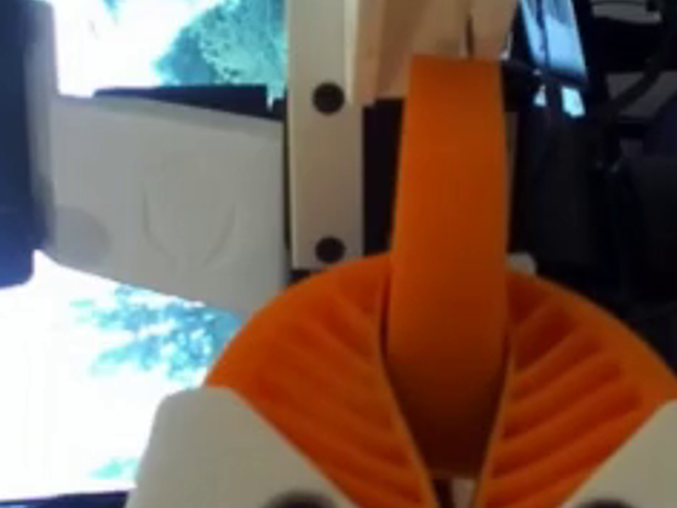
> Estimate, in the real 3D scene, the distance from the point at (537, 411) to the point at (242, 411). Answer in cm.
Somewhere around 3.7cm.
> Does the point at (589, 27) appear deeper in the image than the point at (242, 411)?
yes
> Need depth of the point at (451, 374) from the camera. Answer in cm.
Depth: 14.2cm.
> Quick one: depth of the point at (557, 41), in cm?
Looks like 89.5cm.
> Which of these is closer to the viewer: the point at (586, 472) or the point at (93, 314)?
The point at (586, 472).
